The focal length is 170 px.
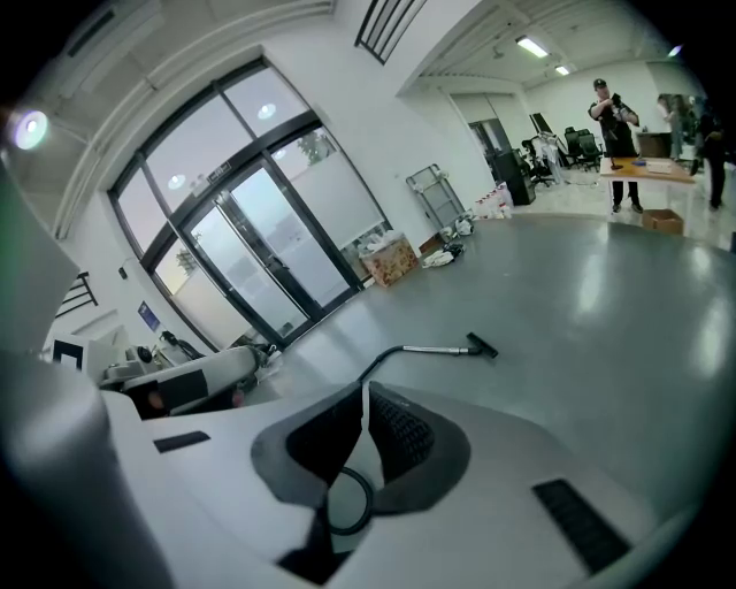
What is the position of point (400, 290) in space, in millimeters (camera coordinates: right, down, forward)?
(391, -94, 2023)

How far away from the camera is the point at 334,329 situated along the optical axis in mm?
2151

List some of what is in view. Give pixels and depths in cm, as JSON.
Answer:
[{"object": "nozzle", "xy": [482, 344], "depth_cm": 88.4}, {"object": "wand", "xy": [435, 350], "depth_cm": 108.1}]

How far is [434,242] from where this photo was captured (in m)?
2.505

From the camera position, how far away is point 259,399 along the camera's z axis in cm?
173.5

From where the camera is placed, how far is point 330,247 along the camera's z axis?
7.664 ft

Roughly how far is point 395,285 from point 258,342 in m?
2.236

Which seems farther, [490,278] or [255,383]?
[255,383]

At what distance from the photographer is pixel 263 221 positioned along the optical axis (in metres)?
2.013

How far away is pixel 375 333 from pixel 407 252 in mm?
1226

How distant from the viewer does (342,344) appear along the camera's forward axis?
70.36 inches

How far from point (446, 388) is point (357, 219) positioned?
234.4cm

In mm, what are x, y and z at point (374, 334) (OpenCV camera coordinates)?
(63, 338, 1620)

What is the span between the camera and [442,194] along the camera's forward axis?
2.236m

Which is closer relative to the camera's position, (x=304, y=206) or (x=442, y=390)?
(x=442, y=390)

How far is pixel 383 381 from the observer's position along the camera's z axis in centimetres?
112.4

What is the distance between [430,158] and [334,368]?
3102 mm

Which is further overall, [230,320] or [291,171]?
[230,320]
